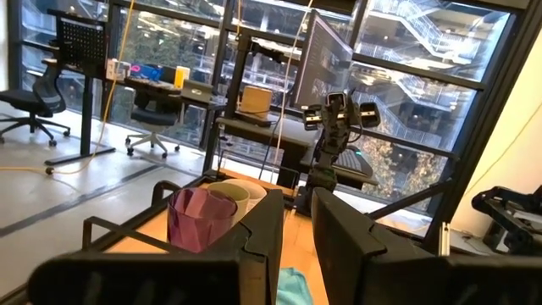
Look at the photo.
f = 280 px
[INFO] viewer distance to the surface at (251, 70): 3.03 m
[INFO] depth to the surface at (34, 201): 1.93 m
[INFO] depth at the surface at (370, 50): 2.88 m
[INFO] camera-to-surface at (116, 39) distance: 3.48 m
